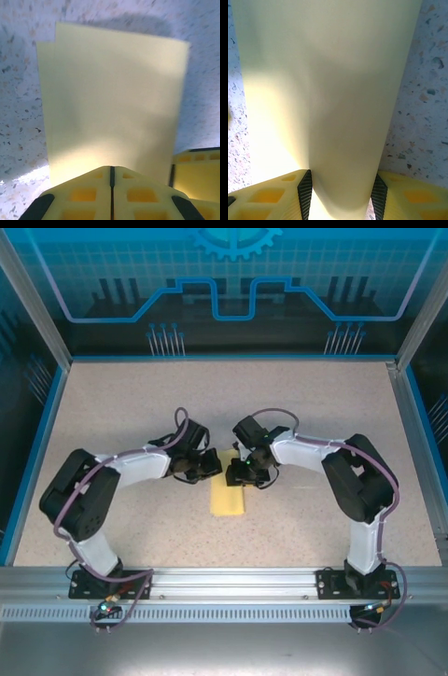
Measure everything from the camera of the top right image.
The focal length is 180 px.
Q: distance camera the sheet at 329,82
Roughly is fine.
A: 8 cm
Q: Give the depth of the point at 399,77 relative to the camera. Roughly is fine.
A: 7 cm
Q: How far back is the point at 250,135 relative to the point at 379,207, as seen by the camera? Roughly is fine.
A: 4 cm
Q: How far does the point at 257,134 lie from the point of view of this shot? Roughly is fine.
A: 12 cm
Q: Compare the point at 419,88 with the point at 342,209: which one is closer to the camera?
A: The point at 419,88
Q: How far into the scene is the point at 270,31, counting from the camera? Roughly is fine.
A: 8 cm
